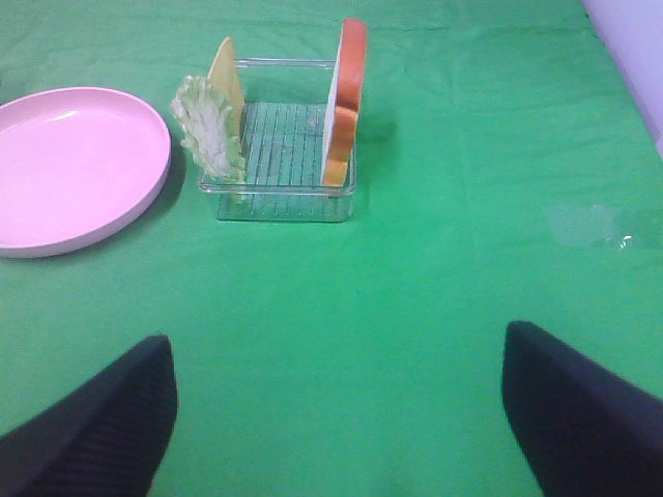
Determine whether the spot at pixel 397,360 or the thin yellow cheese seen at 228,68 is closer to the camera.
The spot at pixel 397,360
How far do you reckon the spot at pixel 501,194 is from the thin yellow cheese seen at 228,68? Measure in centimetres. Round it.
Approximately 29 cm
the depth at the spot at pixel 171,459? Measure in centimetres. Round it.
Approximately 33 cm
